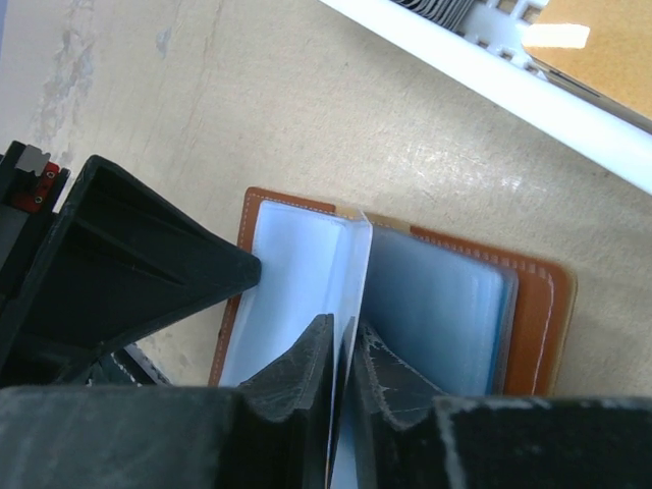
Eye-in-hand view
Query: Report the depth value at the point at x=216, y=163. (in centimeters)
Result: 23.0
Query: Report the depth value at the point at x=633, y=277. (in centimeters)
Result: 11.2
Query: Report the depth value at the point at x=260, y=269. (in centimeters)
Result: 19.1
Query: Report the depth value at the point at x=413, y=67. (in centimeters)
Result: 15.7
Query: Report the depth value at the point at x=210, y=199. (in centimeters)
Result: 23.3
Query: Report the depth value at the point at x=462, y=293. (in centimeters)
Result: 12.7
